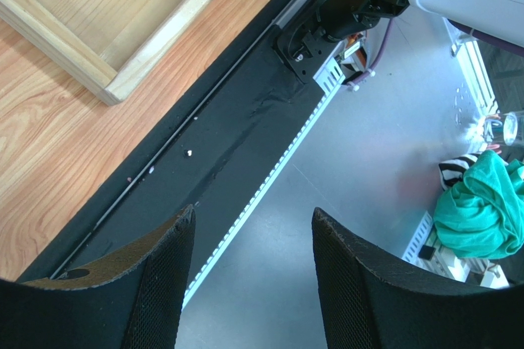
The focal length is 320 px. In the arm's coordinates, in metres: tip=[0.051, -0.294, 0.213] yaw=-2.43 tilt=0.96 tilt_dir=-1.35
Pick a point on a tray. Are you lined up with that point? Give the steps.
Tray: pixel (104, 32)
Where the gripper would land if lowered vertically: (138, 178)
Error right in the picture ≈ -0.030 m
Error up in the picture ≈ 0.135 m
Picture right, in the arm's axes = (cos(yaw), sin(yaw)) = (cos(-2.43), sin(-2.43)) = (-0.757, -0.653)
Picture up, in the arm's axes = (-sin(yaw), cos(yaw)) = (0.653, -0.757)
Move = error right × picture right + error up × picture up = -0.030 × (-0.757, -0.653) + 0.135 × (0.653, -0.757) = (0.111, -0.083) m
New position = tip + move = (0.051, -0.294) + (0.111, -0.083) = (0.162, -0.377) m
Distance to move = √(0.111² + (-0.083)²) = 0.139 m
Lined up (within 0.02 m)? 0.139 ≥ 0.02, so no
